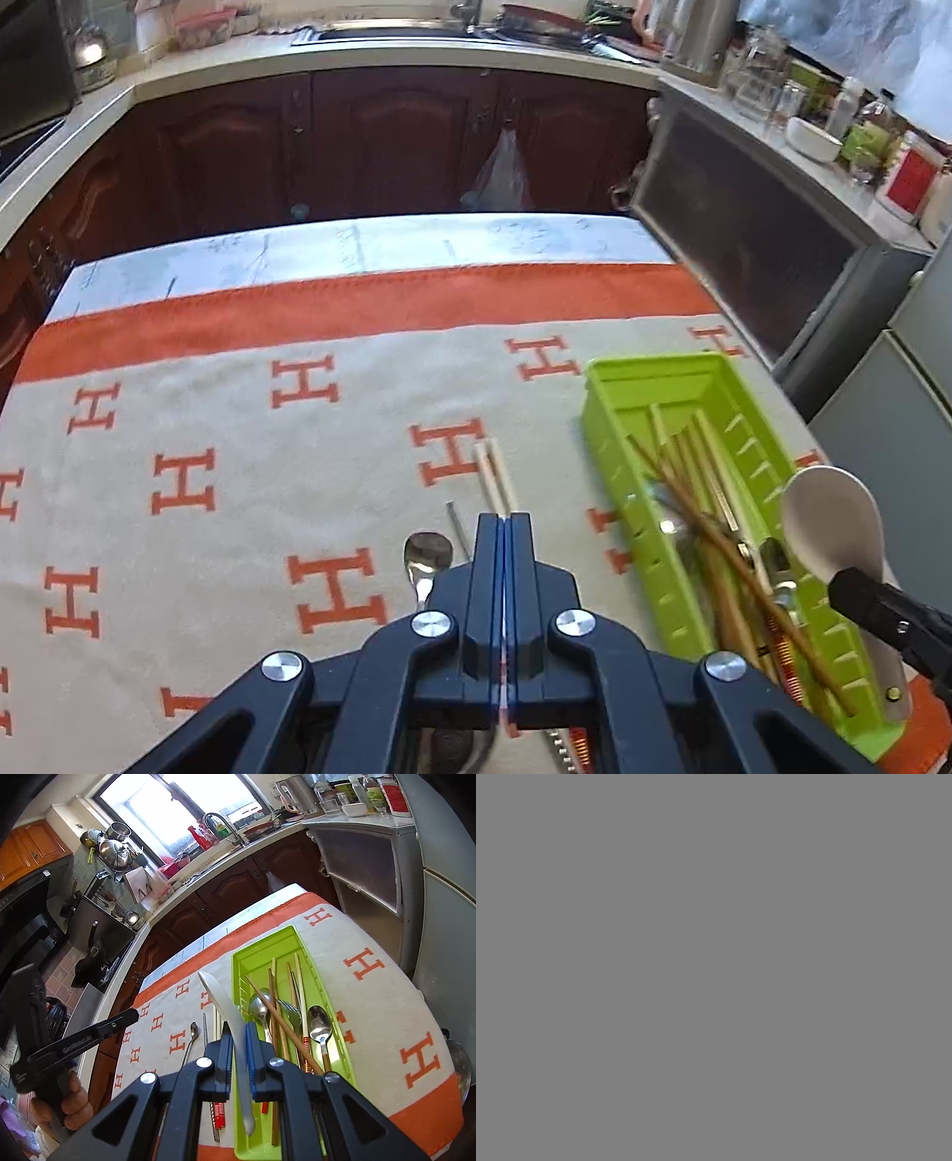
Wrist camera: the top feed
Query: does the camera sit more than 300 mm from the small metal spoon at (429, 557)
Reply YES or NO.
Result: NO
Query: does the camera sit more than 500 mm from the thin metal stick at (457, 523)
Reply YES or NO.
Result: NO
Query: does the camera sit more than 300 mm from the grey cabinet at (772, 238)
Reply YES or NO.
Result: YES
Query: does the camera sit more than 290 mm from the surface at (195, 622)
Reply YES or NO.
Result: NO
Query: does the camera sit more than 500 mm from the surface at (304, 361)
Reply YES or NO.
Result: NO
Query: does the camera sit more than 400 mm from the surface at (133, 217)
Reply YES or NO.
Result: YES
